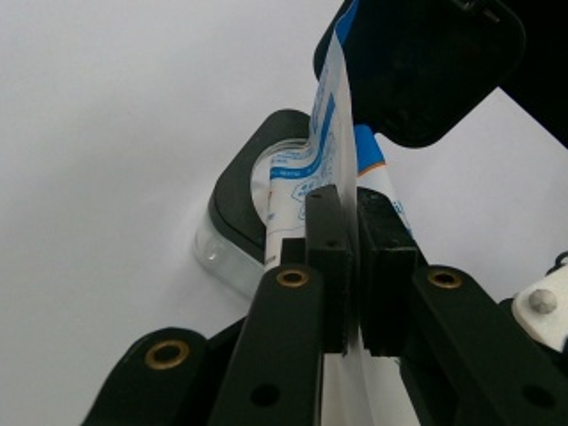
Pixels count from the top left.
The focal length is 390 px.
- Depth estimate for pixel (439, 123), please.
[1] 8 cm
[2] 18 cm
[3] 6 cm
[4] 12 cm
- 2
- From where this photo was taken, how far away is pixel (302, 320)?
[1] 4 cm
[2] 6 cm
- 2
- Depth estimate for pixel (0, 350), please.
[1] 18 cm
[2] 26 cm
- 1
- what is distance of pixel (64, 45) to the camera
[1] 25 cm
[2] 15 cm
- 1
- Does pixel (157, 47) appear closer to the camera than pixel (343, 224) in this picture?
[1] Yes
[2] No
- 2
